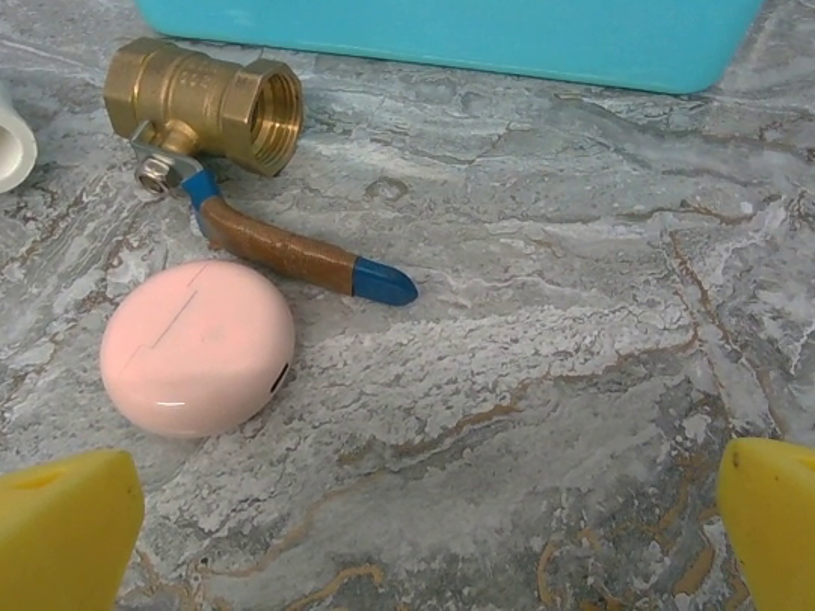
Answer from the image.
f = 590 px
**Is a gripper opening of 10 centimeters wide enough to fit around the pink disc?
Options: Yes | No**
Yes

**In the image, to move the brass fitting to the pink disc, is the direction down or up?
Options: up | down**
down

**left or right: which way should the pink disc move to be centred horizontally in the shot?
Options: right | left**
right

